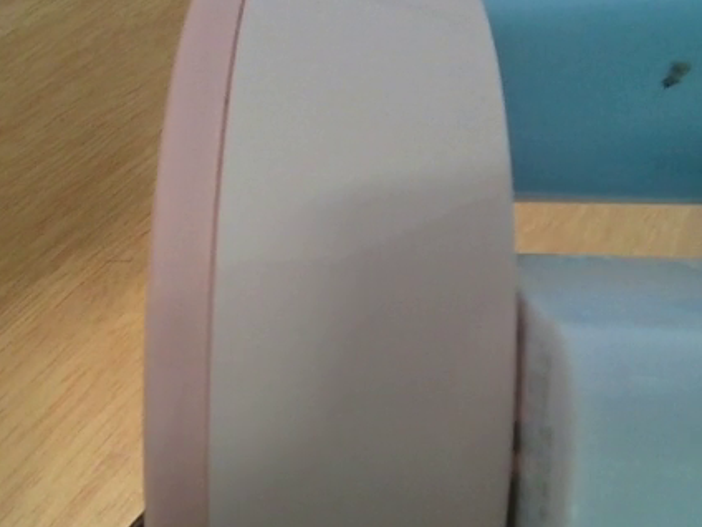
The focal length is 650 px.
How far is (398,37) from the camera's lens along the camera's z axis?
0.067 metres

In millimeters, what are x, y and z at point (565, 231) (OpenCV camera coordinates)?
(126, -19, 391)

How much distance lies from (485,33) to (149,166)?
7.46 inches

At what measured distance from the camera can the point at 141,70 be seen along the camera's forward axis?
242mm

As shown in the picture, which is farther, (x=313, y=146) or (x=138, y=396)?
(x=138, y=396)

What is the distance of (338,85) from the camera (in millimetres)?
63

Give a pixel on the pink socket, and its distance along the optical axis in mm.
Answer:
(333, 338), 55 mm

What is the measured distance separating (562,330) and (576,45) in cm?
4.0

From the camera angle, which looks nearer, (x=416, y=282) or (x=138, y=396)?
(x=416, y=282)

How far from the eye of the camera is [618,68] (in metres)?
0.073

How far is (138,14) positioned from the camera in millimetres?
247

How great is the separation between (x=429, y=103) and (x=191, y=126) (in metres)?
0.023

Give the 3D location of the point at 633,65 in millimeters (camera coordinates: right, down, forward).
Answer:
(31, -22, 73)

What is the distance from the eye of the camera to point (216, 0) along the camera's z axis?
0.230 ft

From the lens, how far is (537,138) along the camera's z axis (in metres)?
0.074

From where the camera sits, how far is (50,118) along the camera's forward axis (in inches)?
8.53

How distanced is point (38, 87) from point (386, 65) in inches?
7.55

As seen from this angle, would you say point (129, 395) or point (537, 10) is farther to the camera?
point (129, 395)
